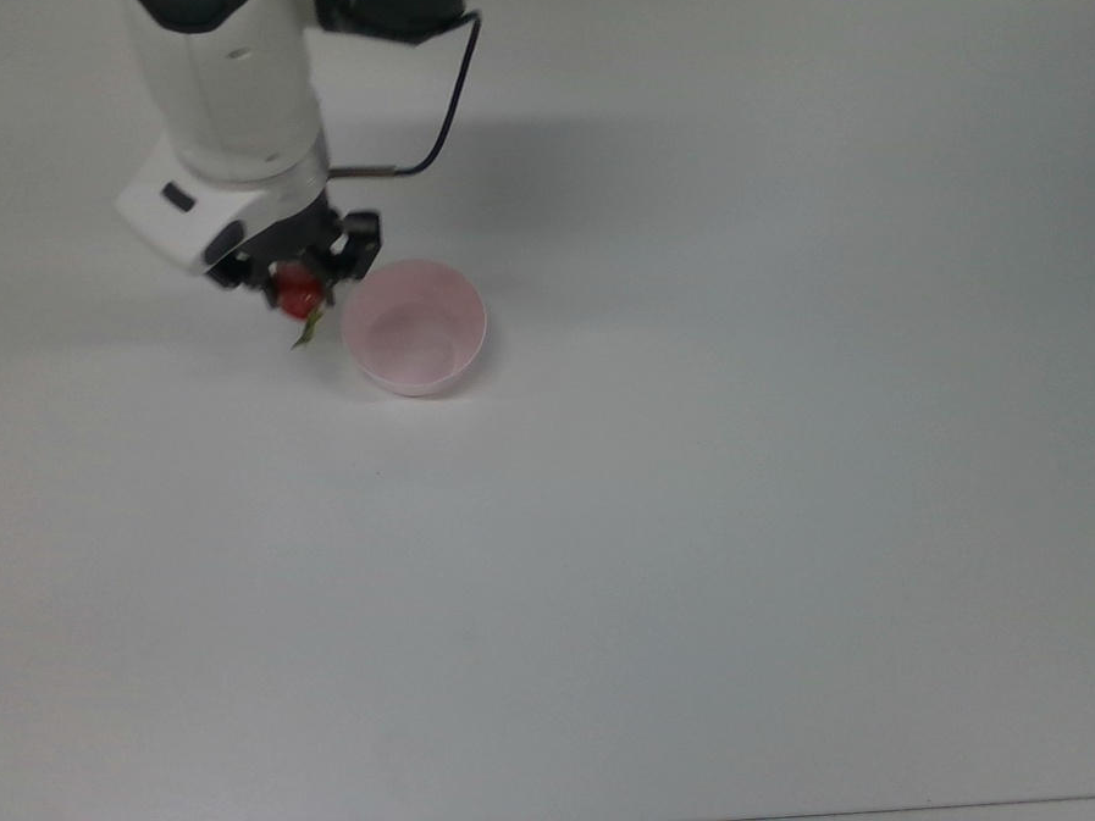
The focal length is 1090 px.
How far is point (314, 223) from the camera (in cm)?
69.8
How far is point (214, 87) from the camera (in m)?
0.534
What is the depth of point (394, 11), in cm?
59.3
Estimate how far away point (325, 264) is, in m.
0.779
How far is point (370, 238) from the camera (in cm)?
75.0
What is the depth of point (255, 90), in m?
0.546
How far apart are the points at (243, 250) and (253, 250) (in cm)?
0.9
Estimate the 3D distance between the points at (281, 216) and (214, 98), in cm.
11.9
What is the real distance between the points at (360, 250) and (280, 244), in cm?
7.7
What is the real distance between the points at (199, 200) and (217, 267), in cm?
14.6
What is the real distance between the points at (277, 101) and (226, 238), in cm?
10.2
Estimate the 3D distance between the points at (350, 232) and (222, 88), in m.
0.220
